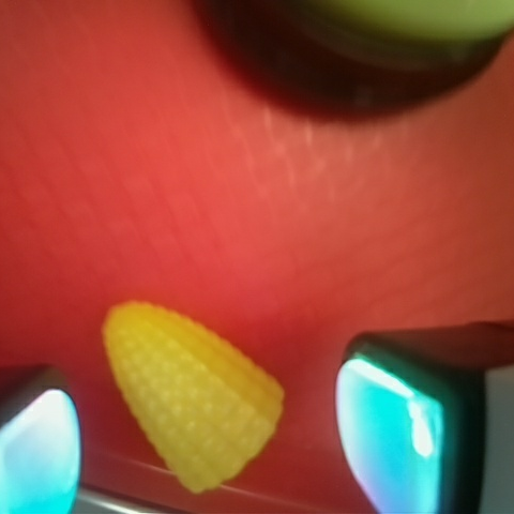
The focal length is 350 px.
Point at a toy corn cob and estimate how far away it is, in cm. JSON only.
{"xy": [207, 407], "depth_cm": 6.9}
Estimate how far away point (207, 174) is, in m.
0.088
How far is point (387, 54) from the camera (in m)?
0.065
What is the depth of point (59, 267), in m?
0.088
